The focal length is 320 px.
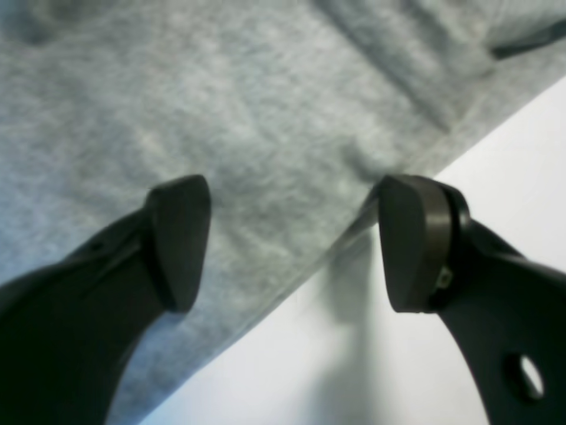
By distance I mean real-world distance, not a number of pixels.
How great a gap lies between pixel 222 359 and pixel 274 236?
6.6 cm

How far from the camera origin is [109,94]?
0.125 metres

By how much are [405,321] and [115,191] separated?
0.124m

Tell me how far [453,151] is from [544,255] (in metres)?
0.055

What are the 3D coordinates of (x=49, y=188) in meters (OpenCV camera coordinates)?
(-0.089, -0.009, 0.128)

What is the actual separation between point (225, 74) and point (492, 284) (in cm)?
10.7

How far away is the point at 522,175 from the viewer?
4.52 inches

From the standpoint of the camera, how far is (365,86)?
4.38 inches

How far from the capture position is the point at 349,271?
0.123m

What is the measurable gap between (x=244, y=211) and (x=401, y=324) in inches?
3.08

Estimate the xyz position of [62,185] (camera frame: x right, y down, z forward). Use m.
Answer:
(-0.084, -0.010, 0.128)

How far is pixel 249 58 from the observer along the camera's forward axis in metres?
0.117

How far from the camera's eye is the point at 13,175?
0.130 meters

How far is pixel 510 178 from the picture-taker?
116mm

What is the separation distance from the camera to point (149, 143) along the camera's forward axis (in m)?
0.122

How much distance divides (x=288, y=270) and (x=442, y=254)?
2.28 inches

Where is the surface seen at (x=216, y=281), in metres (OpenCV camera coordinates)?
(-0.025, 0.026, 0.121)

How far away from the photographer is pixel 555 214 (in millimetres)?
114
